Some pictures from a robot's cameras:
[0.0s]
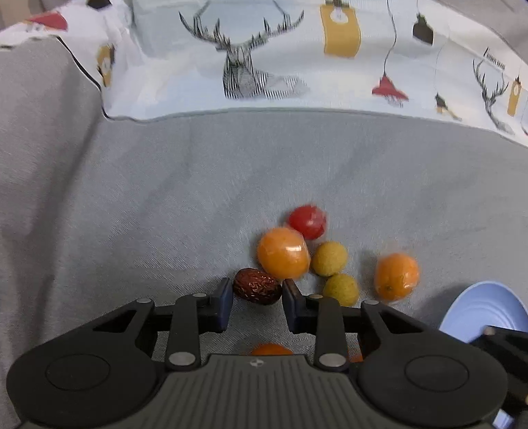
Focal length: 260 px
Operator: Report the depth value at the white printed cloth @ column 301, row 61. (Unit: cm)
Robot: 34.0 cm
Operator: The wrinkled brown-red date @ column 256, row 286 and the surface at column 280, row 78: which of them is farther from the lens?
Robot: the surface at column 280, row 78
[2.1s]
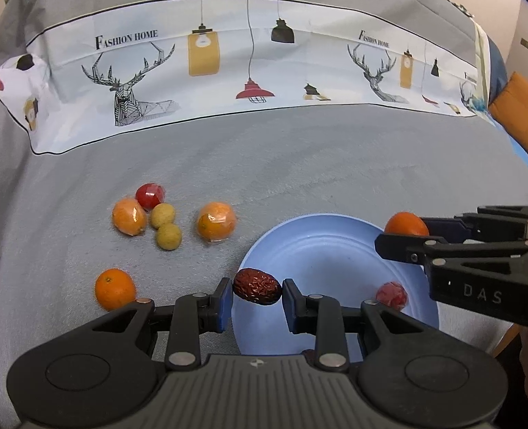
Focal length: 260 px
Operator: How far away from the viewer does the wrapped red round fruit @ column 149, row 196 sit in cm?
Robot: 26.3 cm
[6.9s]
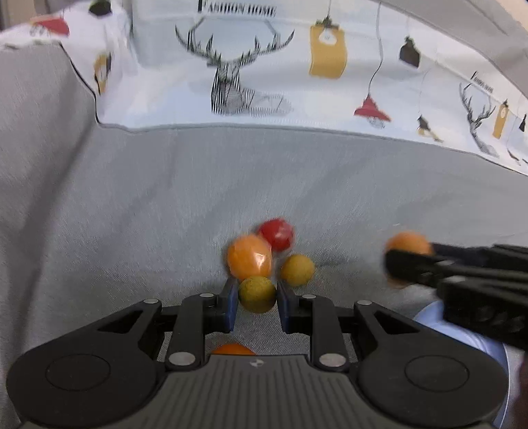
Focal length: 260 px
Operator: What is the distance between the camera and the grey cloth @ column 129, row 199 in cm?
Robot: 23.4 cm
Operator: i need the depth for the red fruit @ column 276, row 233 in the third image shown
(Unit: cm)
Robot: 21.6 cm
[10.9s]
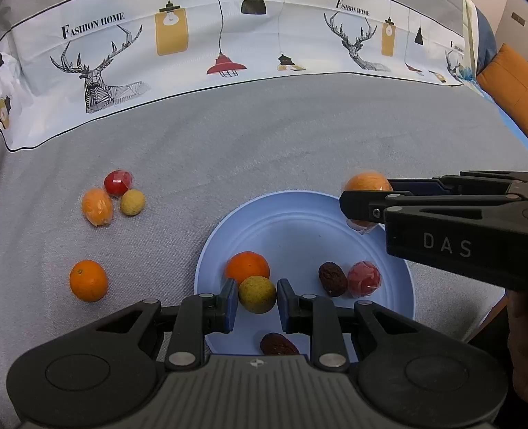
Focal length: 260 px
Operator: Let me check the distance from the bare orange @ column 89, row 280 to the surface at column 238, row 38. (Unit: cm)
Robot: 49.9 cm
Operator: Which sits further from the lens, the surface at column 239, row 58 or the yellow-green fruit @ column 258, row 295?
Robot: the surface at column 239, row 58
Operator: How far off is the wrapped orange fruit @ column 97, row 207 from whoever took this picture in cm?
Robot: 22.2 cm
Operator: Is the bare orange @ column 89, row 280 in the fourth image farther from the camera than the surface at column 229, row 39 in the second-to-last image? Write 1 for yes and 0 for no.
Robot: 0
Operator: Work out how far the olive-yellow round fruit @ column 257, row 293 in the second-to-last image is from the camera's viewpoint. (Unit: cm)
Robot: 14.0 cm
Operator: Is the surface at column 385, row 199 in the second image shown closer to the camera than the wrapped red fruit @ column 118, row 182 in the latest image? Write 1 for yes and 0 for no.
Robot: 0
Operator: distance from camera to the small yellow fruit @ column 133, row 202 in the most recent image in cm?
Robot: 23.9 cm
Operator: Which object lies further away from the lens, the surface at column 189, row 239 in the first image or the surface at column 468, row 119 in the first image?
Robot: the surface at column 468, row 119 in the first image
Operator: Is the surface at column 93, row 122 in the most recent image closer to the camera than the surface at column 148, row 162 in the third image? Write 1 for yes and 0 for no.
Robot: 0
